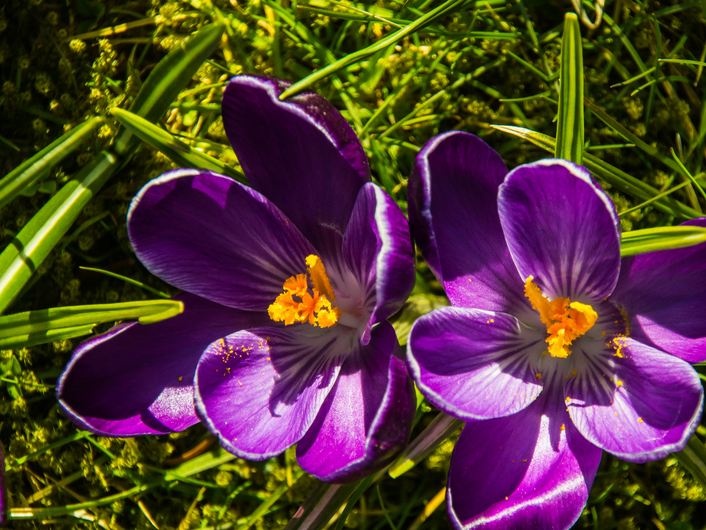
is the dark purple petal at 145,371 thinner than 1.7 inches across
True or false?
True.

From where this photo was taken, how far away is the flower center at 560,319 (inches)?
5.6 inches.

